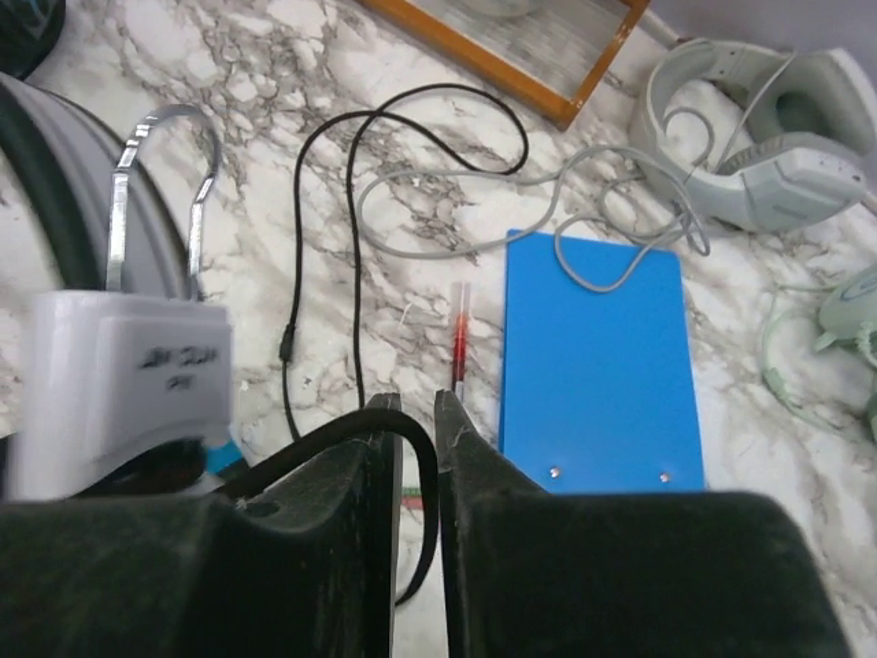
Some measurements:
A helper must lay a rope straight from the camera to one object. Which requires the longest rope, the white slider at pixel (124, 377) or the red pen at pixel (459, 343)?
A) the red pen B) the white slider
A
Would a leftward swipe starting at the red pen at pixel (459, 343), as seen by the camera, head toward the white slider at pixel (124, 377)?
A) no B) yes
B
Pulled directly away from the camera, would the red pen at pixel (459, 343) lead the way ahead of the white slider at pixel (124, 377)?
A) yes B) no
A
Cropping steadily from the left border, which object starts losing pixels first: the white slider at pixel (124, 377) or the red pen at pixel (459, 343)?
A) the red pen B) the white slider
B
